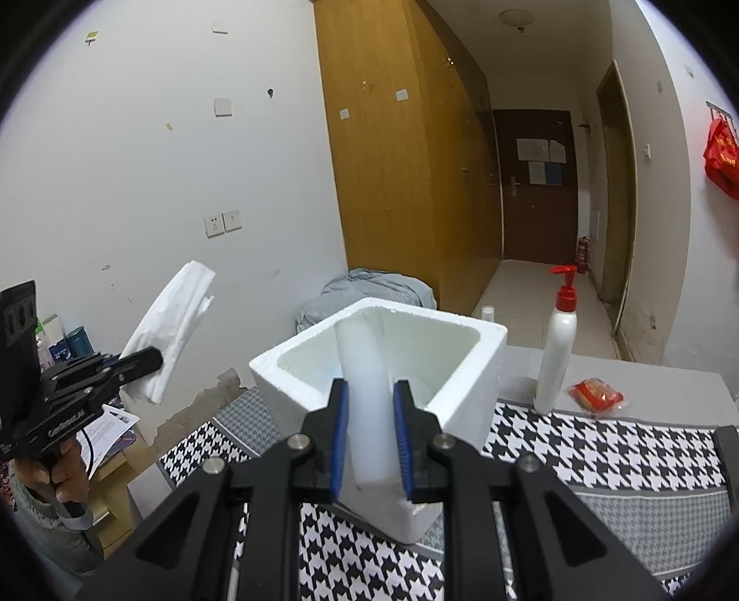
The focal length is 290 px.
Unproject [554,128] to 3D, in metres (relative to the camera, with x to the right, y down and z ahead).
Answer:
(2.271, -2.290, 2.355)

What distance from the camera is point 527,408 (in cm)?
34.2

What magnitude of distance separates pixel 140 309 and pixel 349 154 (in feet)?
4.24

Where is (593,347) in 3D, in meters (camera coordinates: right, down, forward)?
(1.575, 0.235, 1.536)

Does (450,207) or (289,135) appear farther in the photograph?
(450,207)

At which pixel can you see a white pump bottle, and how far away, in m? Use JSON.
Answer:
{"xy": [556, 338], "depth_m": 0.282}

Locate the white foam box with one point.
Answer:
(295, 370)

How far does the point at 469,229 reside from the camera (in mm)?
1915

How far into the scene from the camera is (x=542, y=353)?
1.455 feet

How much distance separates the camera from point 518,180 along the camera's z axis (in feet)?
9.73

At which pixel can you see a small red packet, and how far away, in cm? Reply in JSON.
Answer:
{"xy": [596, 393], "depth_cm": 29.9}

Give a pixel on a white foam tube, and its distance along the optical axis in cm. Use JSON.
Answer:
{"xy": [365, 393], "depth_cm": 12.3}

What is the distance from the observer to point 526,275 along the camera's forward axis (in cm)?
290.7

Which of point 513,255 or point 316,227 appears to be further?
point 513,255

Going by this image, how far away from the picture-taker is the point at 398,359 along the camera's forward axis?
33.8 centimetres

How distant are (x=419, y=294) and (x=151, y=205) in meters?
1.27

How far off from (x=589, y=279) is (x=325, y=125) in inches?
124.49

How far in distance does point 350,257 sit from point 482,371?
158.6 centimetres

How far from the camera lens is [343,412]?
0.10 meters

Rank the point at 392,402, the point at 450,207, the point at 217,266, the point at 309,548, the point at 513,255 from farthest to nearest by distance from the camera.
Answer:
the point at 513,255 → the point at 450,207 → the point at 217,266 → the point at 309,548 → the point at 392,402

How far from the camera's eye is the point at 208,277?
7.86 inches
